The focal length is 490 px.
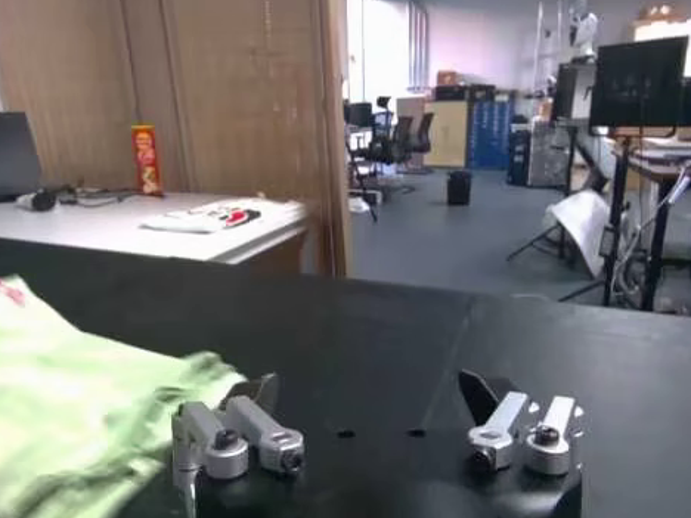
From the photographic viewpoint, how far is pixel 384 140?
21.750 ft

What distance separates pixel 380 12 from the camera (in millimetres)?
6498

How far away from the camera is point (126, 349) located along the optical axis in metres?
0.448

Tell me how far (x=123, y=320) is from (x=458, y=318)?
40.4cm

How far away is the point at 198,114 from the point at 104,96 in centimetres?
59.4

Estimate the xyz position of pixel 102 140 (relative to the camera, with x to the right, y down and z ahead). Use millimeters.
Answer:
(-980, -475, 1959)

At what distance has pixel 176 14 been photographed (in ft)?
4.908

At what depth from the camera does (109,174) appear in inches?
78.25

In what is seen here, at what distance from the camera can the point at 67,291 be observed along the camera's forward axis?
0.695 meters

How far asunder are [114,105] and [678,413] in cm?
207.9

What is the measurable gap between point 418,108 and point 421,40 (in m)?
0.885

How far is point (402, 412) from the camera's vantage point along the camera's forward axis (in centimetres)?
39.5

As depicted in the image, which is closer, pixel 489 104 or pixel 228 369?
pixel 228 369

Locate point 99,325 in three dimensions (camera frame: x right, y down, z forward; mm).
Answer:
(-294, 79, 577)

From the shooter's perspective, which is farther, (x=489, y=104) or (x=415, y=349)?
(x=489, y=104)

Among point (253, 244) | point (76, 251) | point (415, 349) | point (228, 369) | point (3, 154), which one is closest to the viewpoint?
point (228, 369)

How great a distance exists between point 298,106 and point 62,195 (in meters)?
0.786

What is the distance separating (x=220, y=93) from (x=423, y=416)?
1.415m

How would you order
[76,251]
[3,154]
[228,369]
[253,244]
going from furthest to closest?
[3,154] > [253,244] > [76,251] > [228,369]

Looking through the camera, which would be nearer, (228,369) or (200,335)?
(228,369)

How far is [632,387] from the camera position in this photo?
41.8 cm

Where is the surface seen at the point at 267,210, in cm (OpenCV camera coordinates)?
(-18.7, -11.7, 117.5)

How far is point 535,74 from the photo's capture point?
21.593ft
